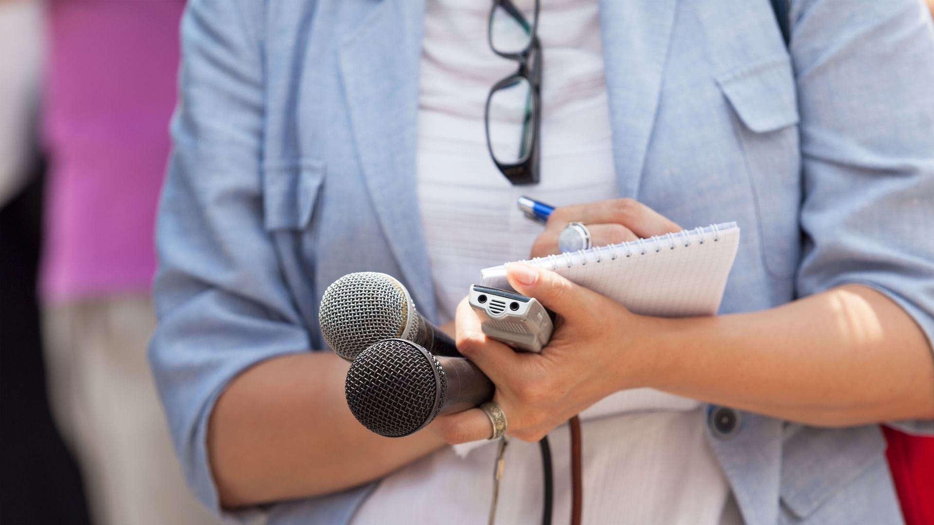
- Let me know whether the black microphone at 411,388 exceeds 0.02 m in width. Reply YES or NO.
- YES
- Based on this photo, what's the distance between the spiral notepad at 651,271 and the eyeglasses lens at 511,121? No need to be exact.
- 0.21 m
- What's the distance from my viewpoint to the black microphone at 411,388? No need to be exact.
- 0.62 m
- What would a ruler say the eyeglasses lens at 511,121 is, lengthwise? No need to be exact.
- 0.06 m
